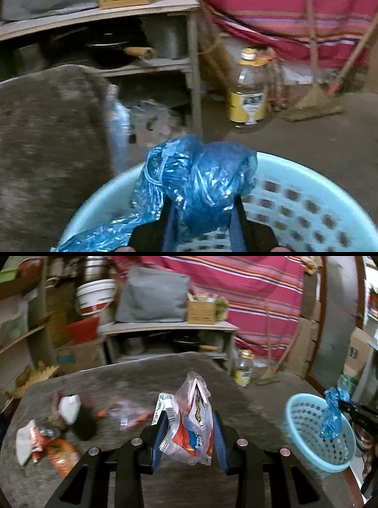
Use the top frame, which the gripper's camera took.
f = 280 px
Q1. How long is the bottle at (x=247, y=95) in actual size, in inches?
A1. About 12.6 inches.

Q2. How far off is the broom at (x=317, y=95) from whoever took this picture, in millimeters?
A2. It's about 1226 millimeters away.

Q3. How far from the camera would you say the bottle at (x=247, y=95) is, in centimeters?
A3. Roughly 105.8 centimeters from the viewpoint.

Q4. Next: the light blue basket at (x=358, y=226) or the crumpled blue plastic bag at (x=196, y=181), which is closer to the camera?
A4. It looks like the crumpled blue plastic bag is nearer.

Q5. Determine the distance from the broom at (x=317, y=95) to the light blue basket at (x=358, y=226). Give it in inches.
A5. About 44.8 inches, straight-line.

